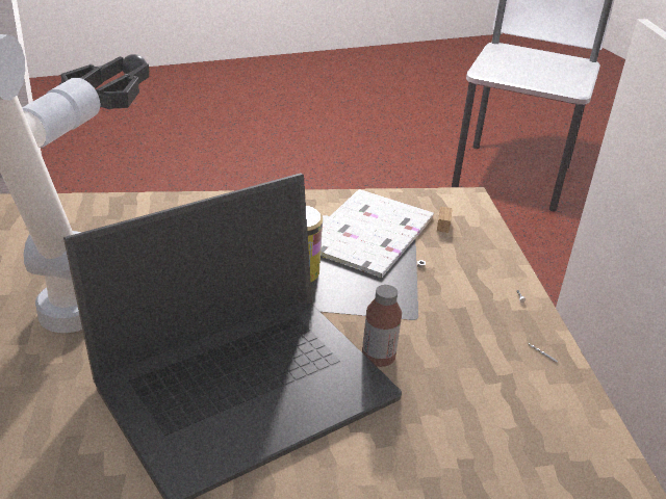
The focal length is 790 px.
Estimate depth: the laptop at column 216, row 337. Answer: 111.9 centimetres
Is the block at column 444, row 219 at a shallower depth than the bottle at column 382, row 326? True or false? Answer: False
Checking: how far is the book at column 372, row 232 from my camera right now? Answer: 138.1 centimetres
Distance from camera: which is greater, pixel column 647, row 215 or pixel column 261, row 349? Answer: Pixel column 647, row 215
Depth-wise, pixel column 149, row 448 or pixel column 240, row 252: which comes first? Answer: Pixel column 149, row 448
Ranking pixel column 325, row 195 and pixel column 235, row 193 by distance from the camera, which comes out farther? Answer: Pixel column 325, row 195
What depth does the camera see pixel column 107, row 279 at? Answer: 99.0 centimetres
